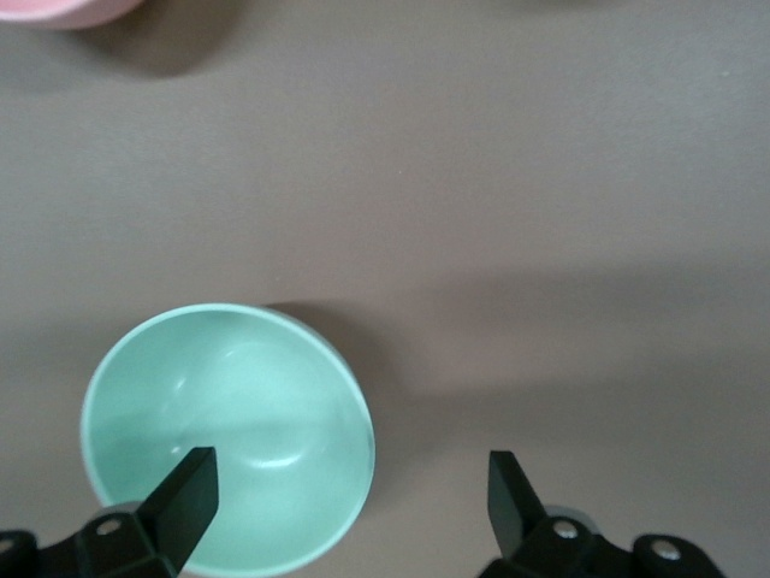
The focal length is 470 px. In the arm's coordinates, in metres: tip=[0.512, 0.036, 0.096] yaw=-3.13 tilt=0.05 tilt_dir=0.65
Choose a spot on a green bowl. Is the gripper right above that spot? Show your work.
Green bowl: pixel (238, 379)
Going straight down, the gripper lands at: (373, 373)
Gap right in the picture ≈ -0.075 m
Gap up in the picture ≈ -0.003 m
Picture right, in the arm's axes = (cos(yaw), sin(yaw)) = (cos(-3.13), sin(-3.13)) = (-1.000, -0.012)
Picture up, in the arm's axes = (-sin(yaw), cos(yaw)) = (0.012, -1.000)
Move = gap right · picture right + gap up · picture up = -0.075 · (-1.000, -0.012) + (-0.003) · (0.012, -1.000) = (0.075, 0.004) m
New position = tip + move = (0.512, 0.036) + (0.075, 0.004) = (0.587, 0.040) m
Length of the move = √(0.075² + 0.004²) = 0.075 m
Lined up (within 0.02 m)? 0.075 ≥ 0.02, so no
